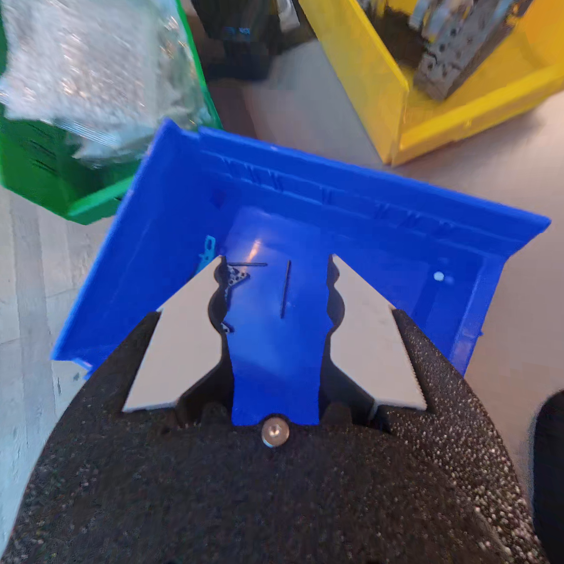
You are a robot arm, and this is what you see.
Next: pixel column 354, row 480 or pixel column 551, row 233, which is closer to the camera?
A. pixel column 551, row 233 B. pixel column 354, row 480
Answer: B. pixel column 354, row 480
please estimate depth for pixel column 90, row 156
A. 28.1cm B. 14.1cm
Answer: A. 28.1cm
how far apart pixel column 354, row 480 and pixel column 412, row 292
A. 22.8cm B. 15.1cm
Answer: A. 22.8cm
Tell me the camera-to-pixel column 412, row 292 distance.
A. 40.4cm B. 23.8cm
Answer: B. 23.8cm
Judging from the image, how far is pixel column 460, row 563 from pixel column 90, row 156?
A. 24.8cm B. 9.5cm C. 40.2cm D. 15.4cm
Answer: C. 40.2cm
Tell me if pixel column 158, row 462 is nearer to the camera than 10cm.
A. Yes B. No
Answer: A. Yes
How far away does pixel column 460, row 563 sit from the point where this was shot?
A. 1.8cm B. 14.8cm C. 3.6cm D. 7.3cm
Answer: C. 3.6cm
